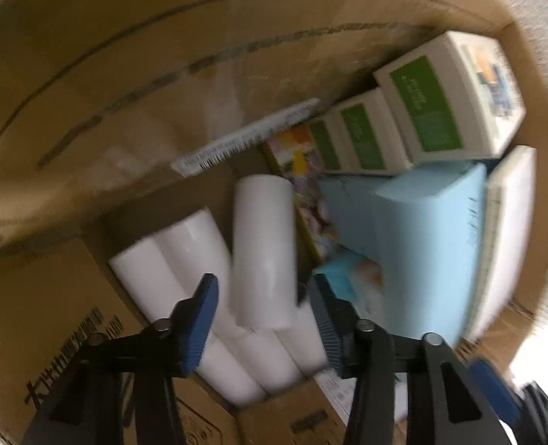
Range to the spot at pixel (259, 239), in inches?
7.3 inches.
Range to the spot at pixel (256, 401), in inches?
8.8 inches.
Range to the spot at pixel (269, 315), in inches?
7.0 inches.
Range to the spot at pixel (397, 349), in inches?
2.5 inches.
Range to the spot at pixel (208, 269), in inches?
7.3 inches.
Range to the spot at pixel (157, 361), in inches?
2.2 inches.
